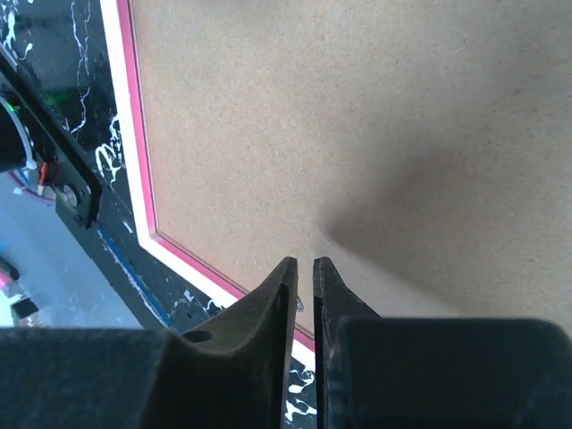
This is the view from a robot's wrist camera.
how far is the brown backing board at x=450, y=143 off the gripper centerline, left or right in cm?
Right 4.7 cm.
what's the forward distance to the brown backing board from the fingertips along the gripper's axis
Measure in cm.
1.1 cm.
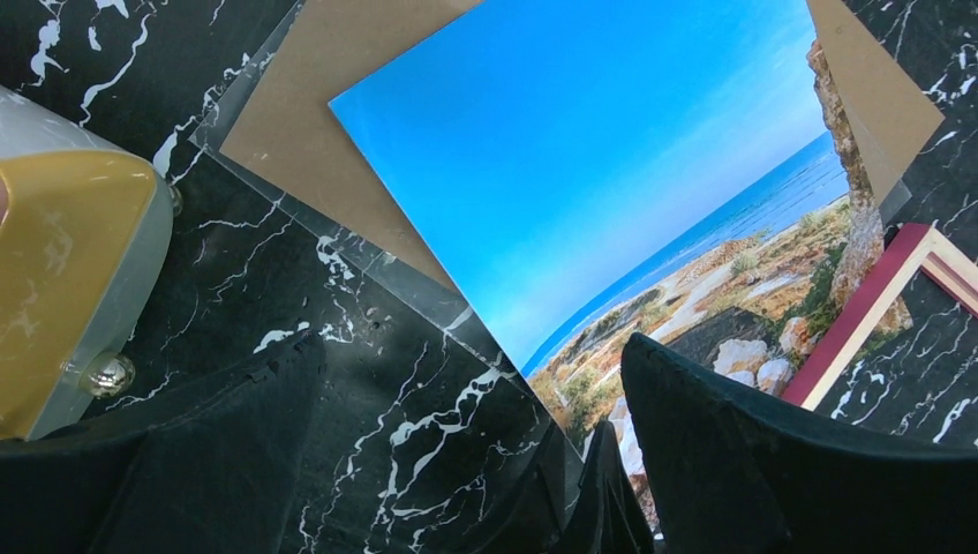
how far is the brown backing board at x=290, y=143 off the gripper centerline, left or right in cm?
Left 10.7 cm.
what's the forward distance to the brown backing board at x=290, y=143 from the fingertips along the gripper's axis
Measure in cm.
16.1 cm.
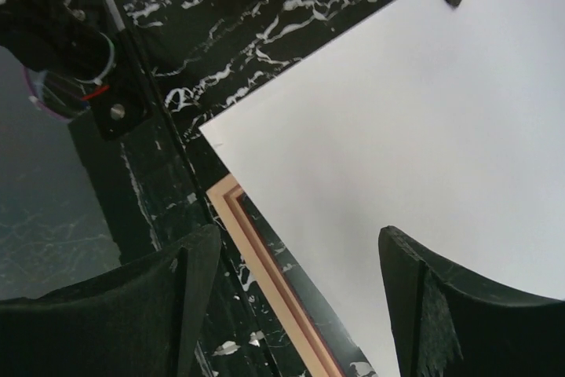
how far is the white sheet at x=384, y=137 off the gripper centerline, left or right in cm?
Right 6.1 cm.
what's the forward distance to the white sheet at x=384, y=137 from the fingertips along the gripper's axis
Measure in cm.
11.0 cm.
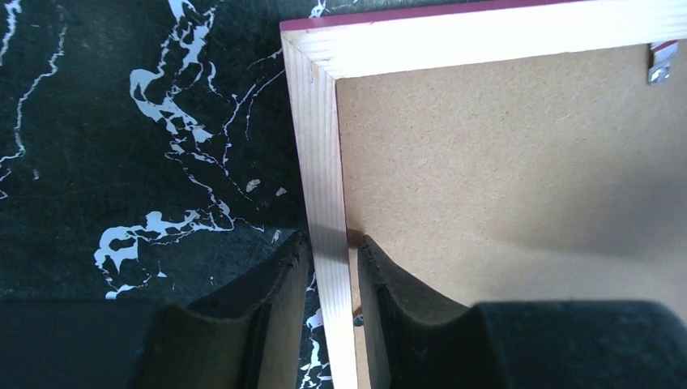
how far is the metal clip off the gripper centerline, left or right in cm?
Right 12.0 cm.
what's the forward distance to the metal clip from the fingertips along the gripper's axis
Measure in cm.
3.9 cm.
